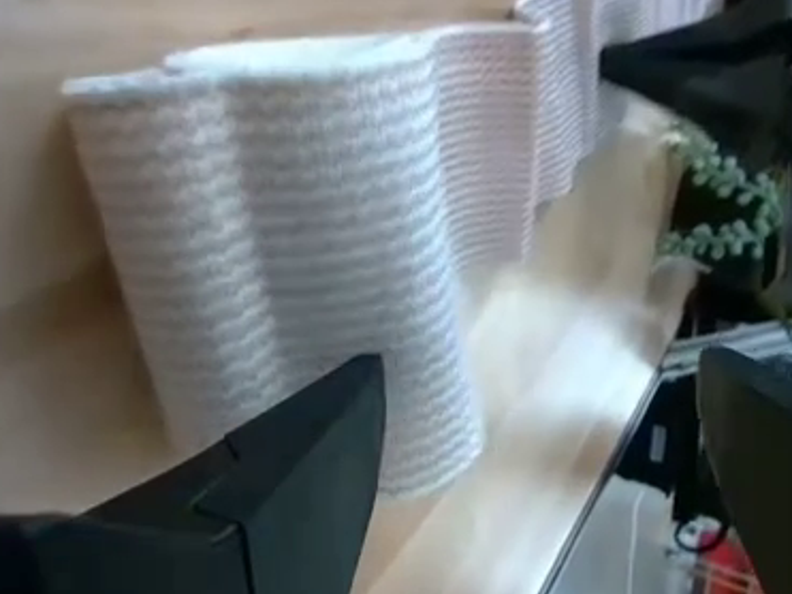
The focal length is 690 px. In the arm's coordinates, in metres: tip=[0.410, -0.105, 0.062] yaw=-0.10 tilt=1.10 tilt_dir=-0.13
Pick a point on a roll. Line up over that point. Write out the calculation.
Roll: pixel (310, 246)
Spot straight below the gripper: (412, 348)
Gap right in the image ~ -0.009 m
Gap up in the image ~ 0.020 m
Image right, in the arm's axes = (cos(yaw), sin(yaw)) = (cos(-0.10), sin(-0.10)) = (0.995, -0.100)
Image up, in the arm's axes = (-sin(yaw), cos(yaw)) = (0.100, 0.995)
Move = gap right * image right + gap up * image up = -0.009 * (0.995, -0.100) + 0.020 * (0.100, 0.995) = (-0.007, 0.021) m
New position = tip + move = (0.410, -0.105) + (-0.007, 0.021) = (0.403, -0.084) m
Length of the move = sqrt((-0.007)**2 + 0.021**2) = 0.022 m
Lined up already (within 0.02 m)? 0.022 >= 0.02, so no
